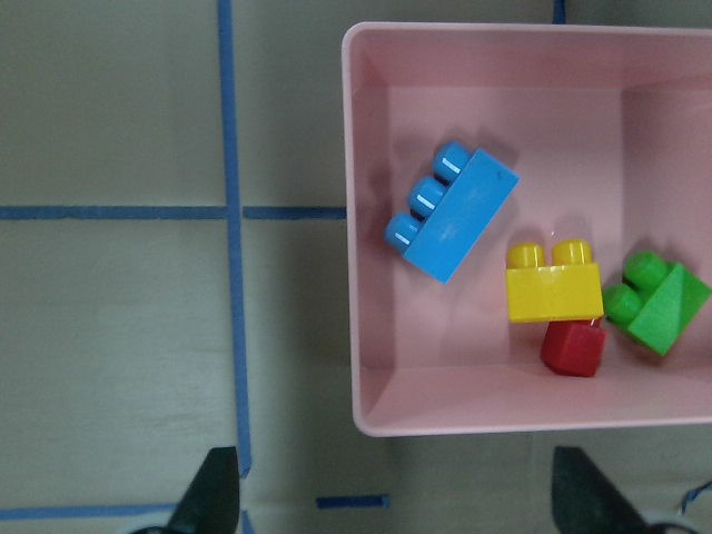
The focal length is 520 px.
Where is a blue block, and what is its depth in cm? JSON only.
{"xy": [453, 206], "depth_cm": 36.9}
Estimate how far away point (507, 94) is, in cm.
39.9
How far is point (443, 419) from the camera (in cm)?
32.0
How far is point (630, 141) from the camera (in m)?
0.41
